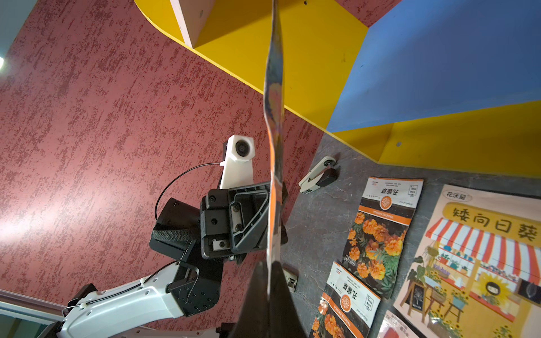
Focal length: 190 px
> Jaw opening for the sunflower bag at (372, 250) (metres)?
0.097 m.
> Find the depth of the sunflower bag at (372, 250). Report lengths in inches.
12.6 in.
